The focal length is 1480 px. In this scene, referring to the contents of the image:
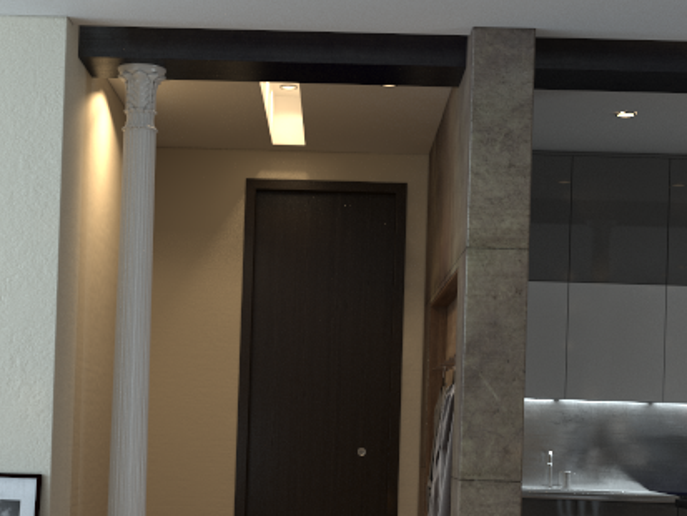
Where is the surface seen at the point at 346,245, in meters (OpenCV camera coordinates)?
(0.02, -0.08, 9.52)

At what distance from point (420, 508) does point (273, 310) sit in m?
1.58

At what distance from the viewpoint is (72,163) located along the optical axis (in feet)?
22.2

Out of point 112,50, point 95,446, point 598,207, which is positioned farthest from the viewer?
point 598,207

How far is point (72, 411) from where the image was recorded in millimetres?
6842

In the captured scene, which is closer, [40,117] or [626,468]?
[40,117]

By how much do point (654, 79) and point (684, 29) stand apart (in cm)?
48

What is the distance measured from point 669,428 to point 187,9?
15.1ft

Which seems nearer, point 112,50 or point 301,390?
point 112,50

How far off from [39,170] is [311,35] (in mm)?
1396

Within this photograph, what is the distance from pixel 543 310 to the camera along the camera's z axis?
9.14 metres

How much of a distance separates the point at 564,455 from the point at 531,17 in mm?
3793

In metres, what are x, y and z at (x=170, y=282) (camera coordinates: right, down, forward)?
(-1.10, 0.15, 9.39)

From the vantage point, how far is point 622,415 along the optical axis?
31.0 ft

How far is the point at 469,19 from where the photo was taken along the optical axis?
21.3 feet

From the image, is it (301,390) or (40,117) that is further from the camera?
(301,390)

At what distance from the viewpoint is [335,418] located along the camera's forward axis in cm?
938

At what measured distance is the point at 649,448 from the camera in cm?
941

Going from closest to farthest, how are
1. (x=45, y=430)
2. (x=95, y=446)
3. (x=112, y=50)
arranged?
(x=45, y=430) → (x=112, y=50) → (x=95, y=446)

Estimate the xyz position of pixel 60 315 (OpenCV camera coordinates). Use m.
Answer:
(-1.26, 0.25, 6.52)

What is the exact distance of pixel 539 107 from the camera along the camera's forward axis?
8.10 meters

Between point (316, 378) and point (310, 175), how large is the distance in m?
1.29

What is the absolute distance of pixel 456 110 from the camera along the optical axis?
7351mm
